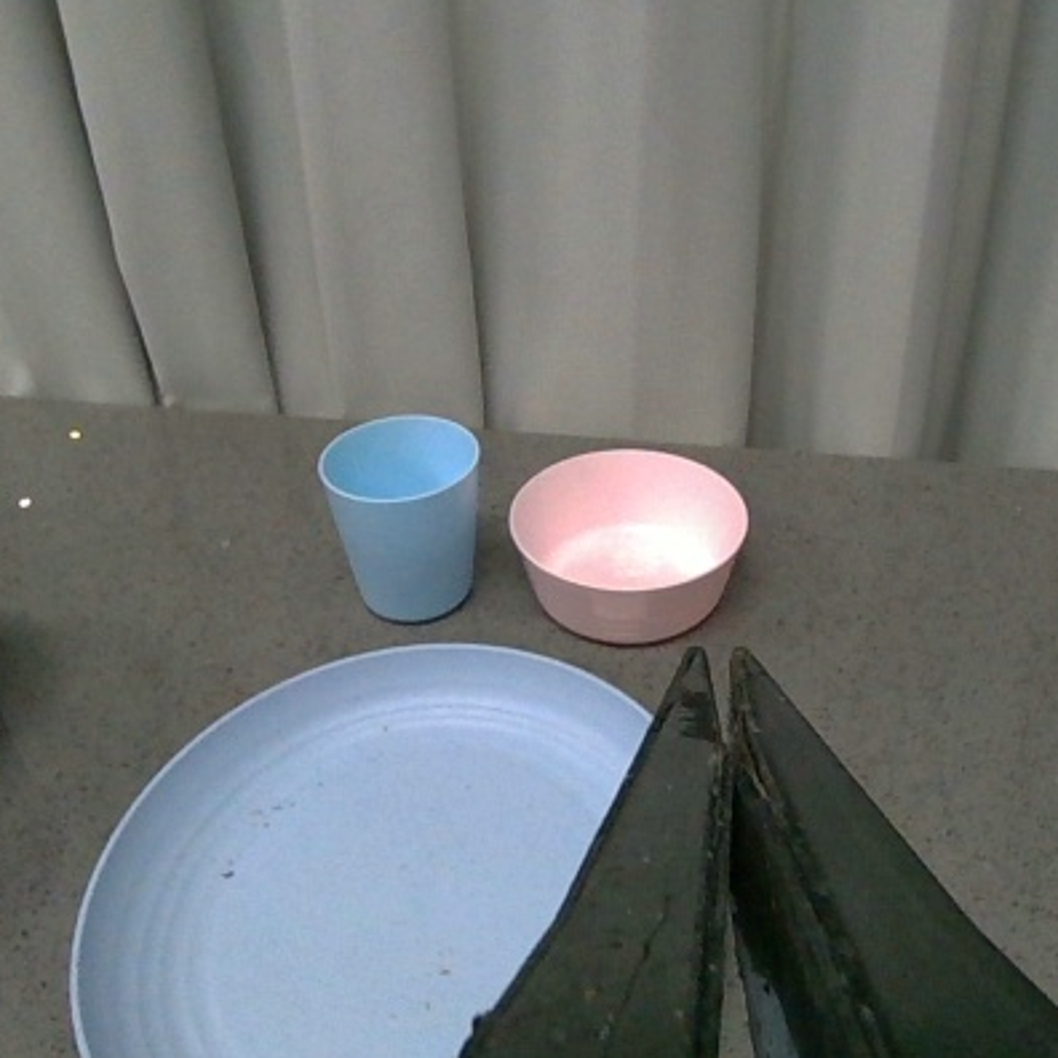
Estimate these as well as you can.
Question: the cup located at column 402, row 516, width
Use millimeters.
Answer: 68 mm

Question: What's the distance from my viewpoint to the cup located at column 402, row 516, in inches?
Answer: 19.2 in

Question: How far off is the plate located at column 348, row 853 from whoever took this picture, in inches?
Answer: 16.3 in

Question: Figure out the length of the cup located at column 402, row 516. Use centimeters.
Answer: 10.4 cm

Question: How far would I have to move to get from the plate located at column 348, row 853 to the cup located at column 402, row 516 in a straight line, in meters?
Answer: 0.146 m

